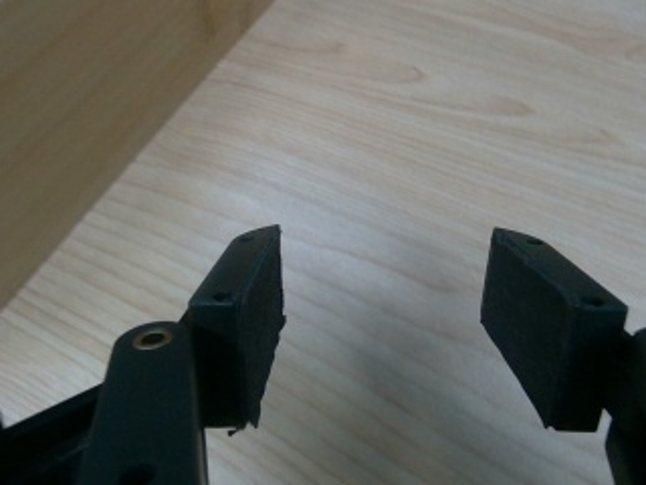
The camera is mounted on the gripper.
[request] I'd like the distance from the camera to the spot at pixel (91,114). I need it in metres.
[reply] 0.16 metres
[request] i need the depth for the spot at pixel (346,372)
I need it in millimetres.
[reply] 139 millimetres
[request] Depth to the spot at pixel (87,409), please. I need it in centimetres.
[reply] 6 centimetres
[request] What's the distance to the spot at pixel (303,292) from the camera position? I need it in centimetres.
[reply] 15 centimetres
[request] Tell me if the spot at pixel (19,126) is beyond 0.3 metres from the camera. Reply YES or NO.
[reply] NO
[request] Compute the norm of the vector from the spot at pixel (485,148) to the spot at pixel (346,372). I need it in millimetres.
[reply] 106 millimetres
